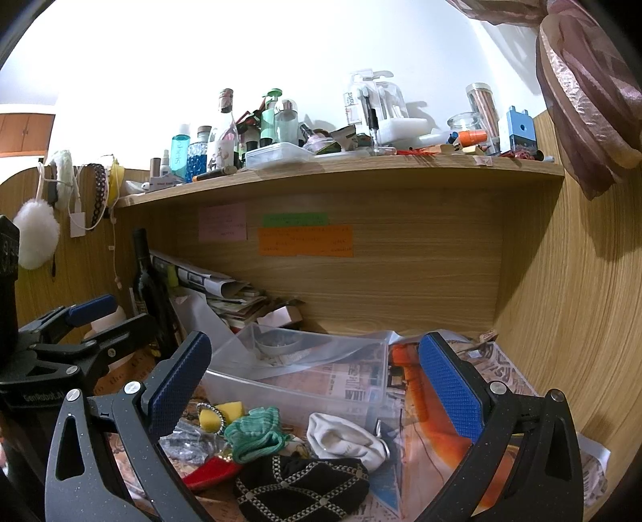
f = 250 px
Estimate the real-world distance between the spot at pixel (332, 394) and the yellow sponge at (232, 411). Answer in centimetres.
approx 16.2 cm
What depth would a depth sensor at the camera report for the green knit cloth? Answer in centimetres.
Its depth is about 23.5 cm.
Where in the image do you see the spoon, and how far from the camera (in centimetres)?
I can't answer that: there isn't a spoon in the photo.
what is distance of the white cloth to the camera
Answer in centimetres.
Its depth is about 22.2 cm.
